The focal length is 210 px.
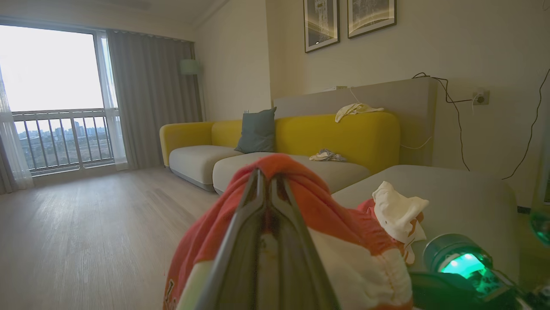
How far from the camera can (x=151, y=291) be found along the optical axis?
2.786ft

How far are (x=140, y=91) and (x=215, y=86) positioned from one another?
1104 mm

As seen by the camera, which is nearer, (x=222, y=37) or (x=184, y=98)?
(x=222, y=37)

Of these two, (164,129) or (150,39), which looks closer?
(164,129)

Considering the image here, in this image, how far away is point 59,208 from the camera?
1774 mm

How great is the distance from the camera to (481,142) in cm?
131.5

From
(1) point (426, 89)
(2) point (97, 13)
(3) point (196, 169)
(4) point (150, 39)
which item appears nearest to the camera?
(1) point (426, 89)

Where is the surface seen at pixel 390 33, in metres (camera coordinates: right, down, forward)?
(0.946, -0.934, 1.654)

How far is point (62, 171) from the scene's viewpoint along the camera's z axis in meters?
2.682

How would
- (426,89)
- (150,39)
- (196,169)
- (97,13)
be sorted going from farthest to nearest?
(150,39) → (97,13) → (196,169) → (426,89)

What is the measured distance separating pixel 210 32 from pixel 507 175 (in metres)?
3.536

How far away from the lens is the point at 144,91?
3.116 m

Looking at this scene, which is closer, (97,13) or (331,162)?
(331,162)

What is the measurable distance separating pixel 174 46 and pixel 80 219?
2792 millimetres

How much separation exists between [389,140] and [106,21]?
353.9 cm

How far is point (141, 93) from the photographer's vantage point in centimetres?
309.7

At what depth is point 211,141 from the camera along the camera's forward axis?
112.49 inches

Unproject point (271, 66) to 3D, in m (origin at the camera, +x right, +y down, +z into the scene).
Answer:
(-0.016, -0.909, 2.315)

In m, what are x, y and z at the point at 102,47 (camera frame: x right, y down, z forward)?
(-2.385, -1.439, 2.865)

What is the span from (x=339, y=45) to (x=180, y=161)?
79.91 inches

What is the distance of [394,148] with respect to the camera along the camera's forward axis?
51.96 inches

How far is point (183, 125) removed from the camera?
2.698 m

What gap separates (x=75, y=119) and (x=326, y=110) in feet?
10.780
